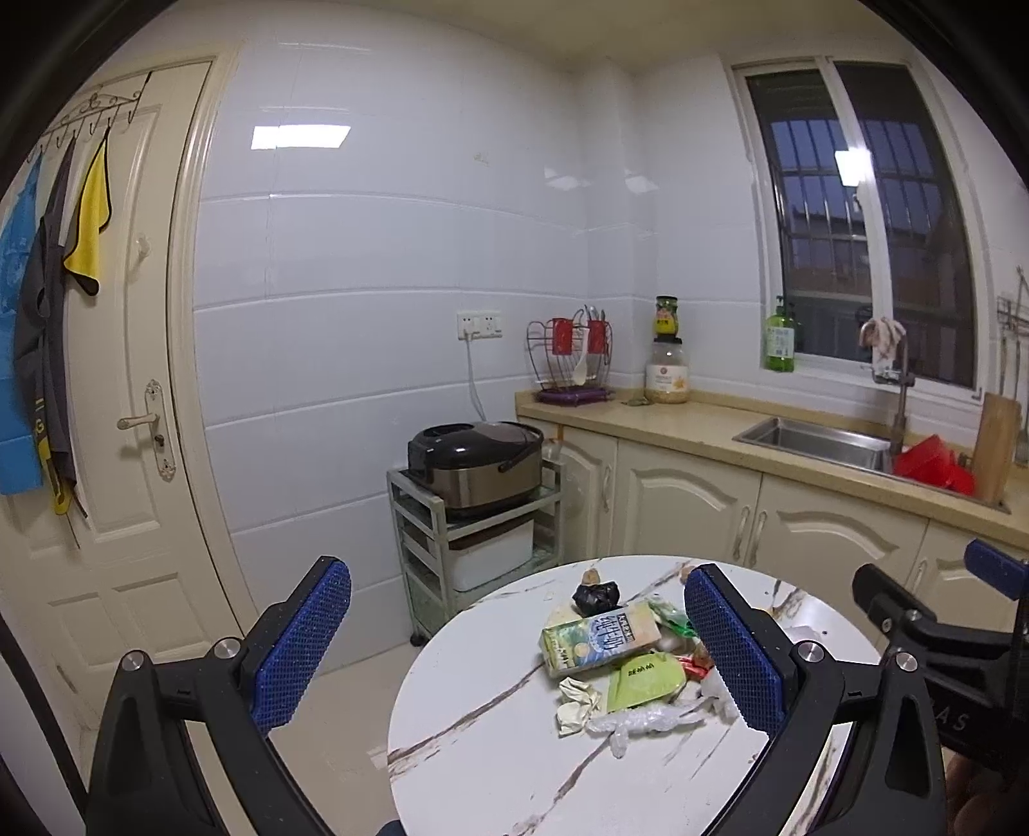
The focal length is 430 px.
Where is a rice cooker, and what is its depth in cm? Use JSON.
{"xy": [483, 468], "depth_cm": 105.5}
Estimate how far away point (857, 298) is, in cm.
107.6
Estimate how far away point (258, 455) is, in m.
0.884
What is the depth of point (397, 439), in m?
1.139
